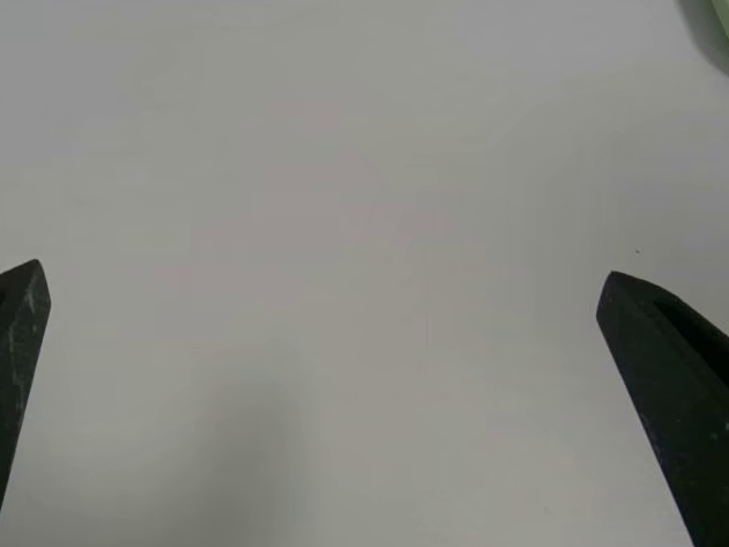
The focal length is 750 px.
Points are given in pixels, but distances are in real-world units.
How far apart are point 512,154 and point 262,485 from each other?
15.9cm

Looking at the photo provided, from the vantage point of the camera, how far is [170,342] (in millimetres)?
263

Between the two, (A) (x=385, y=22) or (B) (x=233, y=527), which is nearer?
(B) (x=233, y=527)

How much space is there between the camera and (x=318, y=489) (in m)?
0.24

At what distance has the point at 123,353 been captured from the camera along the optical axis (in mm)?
260

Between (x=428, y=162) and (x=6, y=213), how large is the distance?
16.9 centimetres

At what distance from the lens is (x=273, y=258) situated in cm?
27.9

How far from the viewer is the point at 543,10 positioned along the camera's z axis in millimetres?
335

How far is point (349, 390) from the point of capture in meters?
0.26

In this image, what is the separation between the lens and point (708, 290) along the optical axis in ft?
0.92

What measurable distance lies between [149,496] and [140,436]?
0.02 meters

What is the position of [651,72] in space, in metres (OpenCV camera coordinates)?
(0.114, -0.080, 0.322)

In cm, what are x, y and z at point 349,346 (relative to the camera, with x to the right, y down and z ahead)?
(-0.6, 2.6, 26.5)

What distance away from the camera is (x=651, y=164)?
11.91 inches

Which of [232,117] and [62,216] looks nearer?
[62,216]

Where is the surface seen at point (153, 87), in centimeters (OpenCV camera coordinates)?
(-9.1, -7.9, 31.4)

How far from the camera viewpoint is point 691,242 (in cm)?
28.8

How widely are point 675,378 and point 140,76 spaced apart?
27.0 centimetres

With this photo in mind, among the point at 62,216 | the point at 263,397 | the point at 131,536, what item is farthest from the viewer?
the point at 62,216

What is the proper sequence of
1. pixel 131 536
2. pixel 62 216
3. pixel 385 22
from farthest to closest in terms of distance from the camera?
pixel 385 22 → pixel 62 216 → pixel 131 536

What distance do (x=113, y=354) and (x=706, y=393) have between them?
0.688 ft

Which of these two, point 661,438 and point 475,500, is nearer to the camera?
point 661,438

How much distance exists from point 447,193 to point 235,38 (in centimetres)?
11.8
